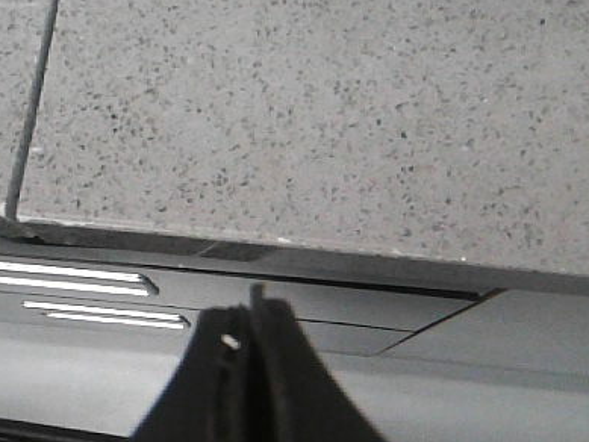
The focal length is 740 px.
In the real scene, point column 105, row 238 and point column 264, row 429 are separated by 19.8 cm, point to point.
In the real scene, point column 579, row 74 and point column 85, row 403 are separated by 81.9 cm, point to point.
In the real scene, point column 24, row 143 and point column 432, row 62 are separated by 15.4 cm, point to point.
Of point column 432, row 62 and point column 341, row 409, the camera is closer to point column 341, row 409.
Of the two, point column 24, row 143 and point column 85, row 403, the farther is point column 85, row 403.
Point column 579, row 74 lies at roughly 28.1 cm from the camera.
Measured from the camera, the farther of point column 264, row 429 and point column 105, row 238 is point column 105, row 238.
